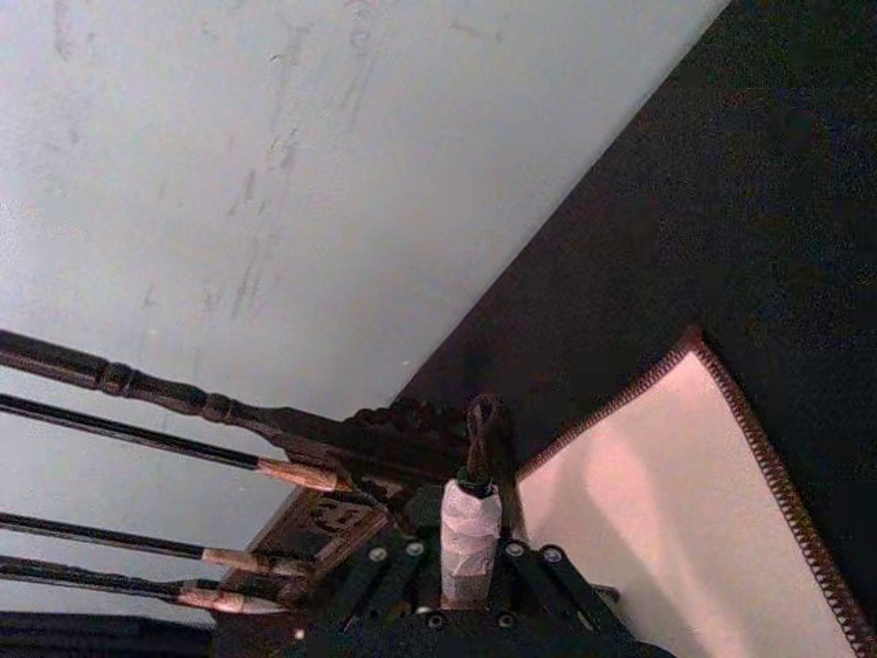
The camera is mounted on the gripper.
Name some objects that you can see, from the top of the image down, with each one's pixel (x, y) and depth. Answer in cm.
calligraphy brush: [306, 472], 25.3 cm
white felt mat: [666, 499], 21.1 cm
calligraphy brush: [245, 561], 32.8 cm
calligraphy brush: [203, 594], 37.7 cm

